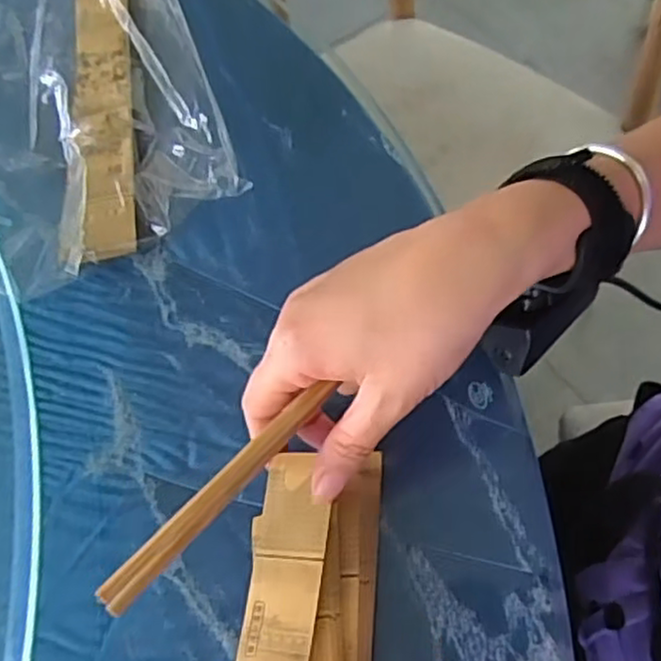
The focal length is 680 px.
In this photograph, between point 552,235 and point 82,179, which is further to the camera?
point 82,179

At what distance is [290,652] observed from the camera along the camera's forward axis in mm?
277

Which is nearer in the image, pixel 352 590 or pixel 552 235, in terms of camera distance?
pixel 552 235

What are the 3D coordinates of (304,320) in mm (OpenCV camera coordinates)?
(-7, -4, 269)

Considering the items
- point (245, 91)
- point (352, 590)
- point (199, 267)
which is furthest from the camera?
point (245, 91)

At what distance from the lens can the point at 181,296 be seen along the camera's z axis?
0.39 m

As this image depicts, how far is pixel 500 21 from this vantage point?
4.707 ft

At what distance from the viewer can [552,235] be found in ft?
0.85

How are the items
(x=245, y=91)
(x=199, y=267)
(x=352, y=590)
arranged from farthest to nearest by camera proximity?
(x=245, y=91), (x=199, y=267), (x=352, y=590)

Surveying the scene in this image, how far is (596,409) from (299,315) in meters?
0.47

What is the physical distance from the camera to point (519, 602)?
0.947 feet

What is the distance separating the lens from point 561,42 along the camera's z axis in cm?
142.3

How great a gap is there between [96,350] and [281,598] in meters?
0.17

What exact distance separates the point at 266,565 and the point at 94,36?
36.9cm

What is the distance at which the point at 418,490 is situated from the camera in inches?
12.65

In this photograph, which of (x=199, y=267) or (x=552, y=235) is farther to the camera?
(x=199, y=267)

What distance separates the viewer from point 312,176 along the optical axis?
424 millimetres

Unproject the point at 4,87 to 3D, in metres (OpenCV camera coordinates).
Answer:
(-0.204, -0.158, 0.482)

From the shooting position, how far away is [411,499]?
320mm

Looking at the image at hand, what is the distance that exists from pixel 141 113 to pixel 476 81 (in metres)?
0.52

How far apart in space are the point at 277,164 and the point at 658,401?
0.32 metres

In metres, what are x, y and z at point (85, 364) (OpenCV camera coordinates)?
(-0.124, 0.018, 0.386)

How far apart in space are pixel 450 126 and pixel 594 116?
0.18m
